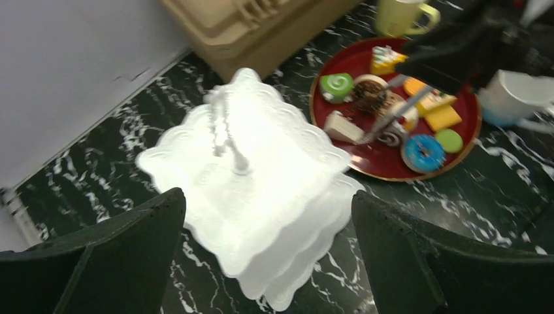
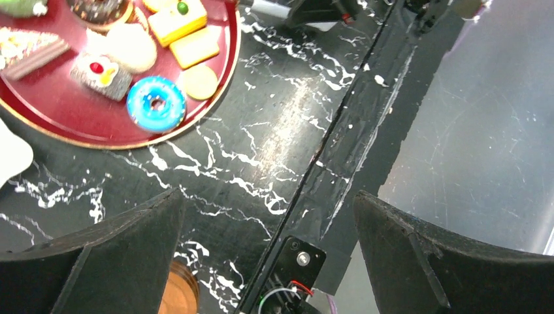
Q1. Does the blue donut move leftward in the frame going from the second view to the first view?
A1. no

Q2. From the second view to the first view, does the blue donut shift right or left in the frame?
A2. right

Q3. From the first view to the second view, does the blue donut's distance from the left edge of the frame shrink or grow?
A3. shrink

